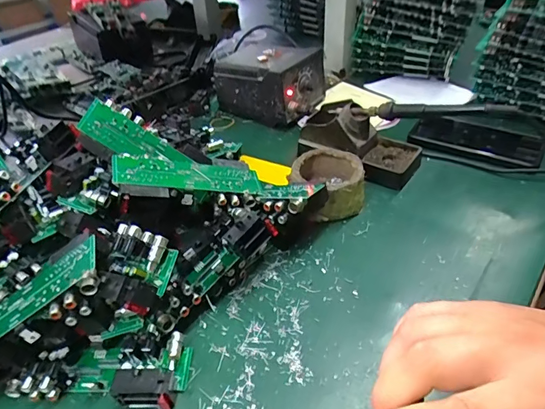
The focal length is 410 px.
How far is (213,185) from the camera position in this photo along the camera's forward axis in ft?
1.333

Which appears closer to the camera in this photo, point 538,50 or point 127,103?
point 538,50

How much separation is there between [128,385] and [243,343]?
97mm

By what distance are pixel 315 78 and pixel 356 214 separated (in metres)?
0.277

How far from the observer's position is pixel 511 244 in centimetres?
42.5

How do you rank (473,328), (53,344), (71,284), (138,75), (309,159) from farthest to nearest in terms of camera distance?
(138,75) > (309,159) > (53,344) > (71,284) > (473,328)

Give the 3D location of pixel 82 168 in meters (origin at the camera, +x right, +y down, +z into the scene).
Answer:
(-0.182, -0.034, 0.391)

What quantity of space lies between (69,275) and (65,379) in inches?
3.54

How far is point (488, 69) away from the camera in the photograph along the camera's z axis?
57.6 cm

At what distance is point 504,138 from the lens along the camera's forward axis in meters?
0.601

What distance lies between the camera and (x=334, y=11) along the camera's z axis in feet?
2.290

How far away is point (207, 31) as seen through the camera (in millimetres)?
928

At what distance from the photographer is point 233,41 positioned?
81.6 centimetres

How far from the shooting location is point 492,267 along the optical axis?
1.309 ft

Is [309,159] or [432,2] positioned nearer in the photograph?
[309,159]

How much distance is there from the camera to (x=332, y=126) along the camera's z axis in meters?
0.520

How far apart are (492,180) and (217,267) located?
1.175 ft

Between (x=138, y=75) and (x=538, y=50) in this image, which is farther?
(x=138, y=75)

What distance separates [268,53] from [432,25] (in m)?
0.271

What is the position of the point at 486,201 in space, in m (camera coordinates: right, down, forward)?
(0.248, -0.004, 0.475)

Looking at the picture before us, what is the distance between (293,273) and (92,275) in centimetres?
19.0

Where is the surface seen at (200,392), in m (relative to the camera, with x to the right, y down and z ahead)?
(-0.057, 0.147, 0.321)

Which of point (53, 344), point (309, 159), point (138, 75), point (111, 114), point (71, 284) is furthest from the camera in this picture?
point (138, 75)
